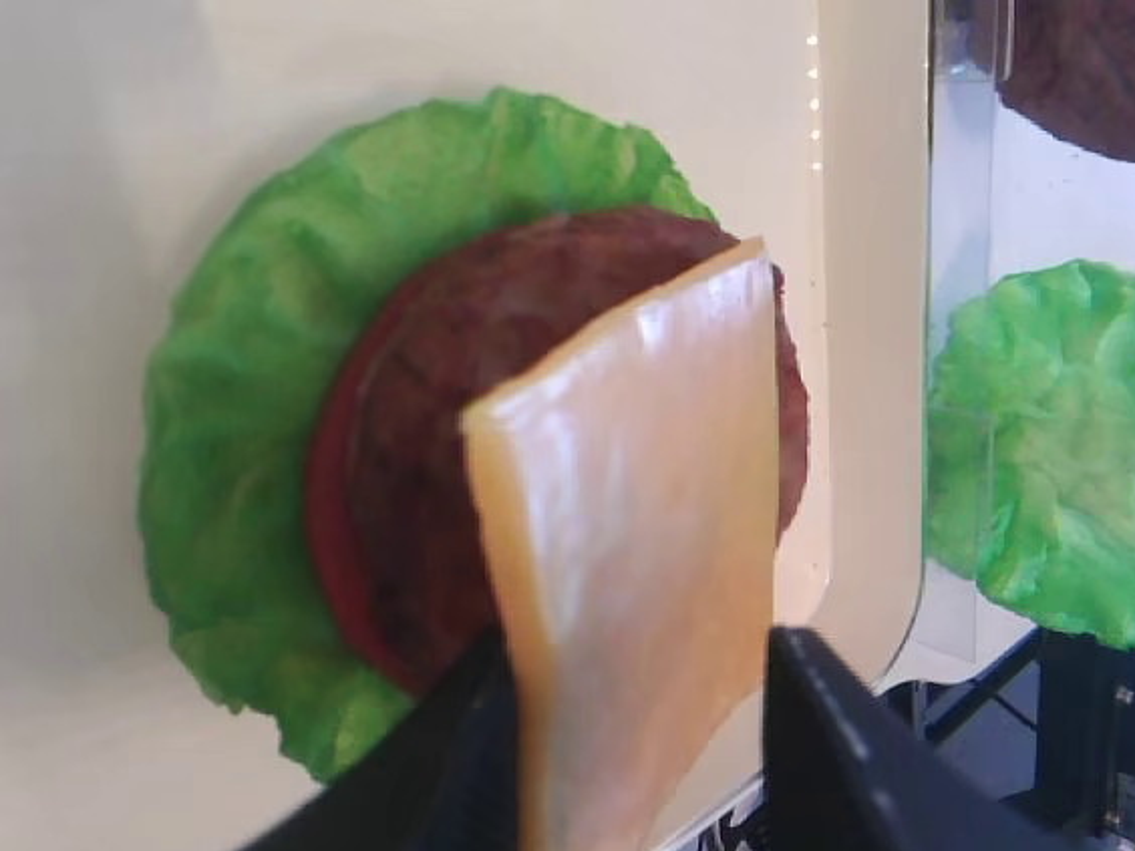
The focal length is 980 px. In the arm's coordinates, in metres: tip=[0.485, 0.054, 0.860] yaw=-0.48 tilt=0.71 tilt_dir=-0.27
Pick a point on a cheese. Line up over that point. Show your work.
Cheese: at (624, 461)
Spot straight below the gripper: (646, 662)
Error right in the picture ≈ -0.004 m
Error up in the picture ≈ 0.027 m
Picture right, in the arm's axes = (cos(yaw), sin(yaw)) = (cos(-0.48), sin(-0.48)) = (0.887, -0.462)
Picture up, in the arm's axes = (-sin(yaw), cos(yaw)) = (0.462, 0.887)
Move = error right × picture right + error up × picture up = -0.004 × (0.887, -0.462) + 0.027 × (0.462, 0.887) = (0.009, 0.026) m
New position = tip + move = (0.485, 0.054) + (0.009, 0.026) = (0.494, 0.080) m
Length of the move = √(0.009² + 0.026²) = 0.028 m
Lined up already (within 0.02 m)? 0.028 ≥ 0.02, so no
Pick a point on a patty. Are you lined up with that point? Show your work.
Patty: at (490, 306)
Spot straight below the gripper: (646, 662)
Error right in the picture ≈ 0.001 m
Error up in the picture ≈ 0.041 m
Picture right, in the arm's axes = (cos(yaw), sin(yaw)) = (cos(-0.48), sin(-0.48)) = (0.887, -0.462)
Picture up, in the arm's axes = (-sin(yaw), cos(yaw)) = (0.462, 0.887)
Move = error right × picture right + error up × picture up = 0.001 × (0.887, -0.462) + 0.041 × (0.462, 0.887) = (0.020, 0.036) m
New position = tip + move = (0.485, 0.054) + (0.020, 0.036) = (0.505, 0.090) m
Length of the move = √(0.020² + 0.036²) = 0.041 m
Lined up (within 0.02 m)? 0.041 ≥ 0.02, so no
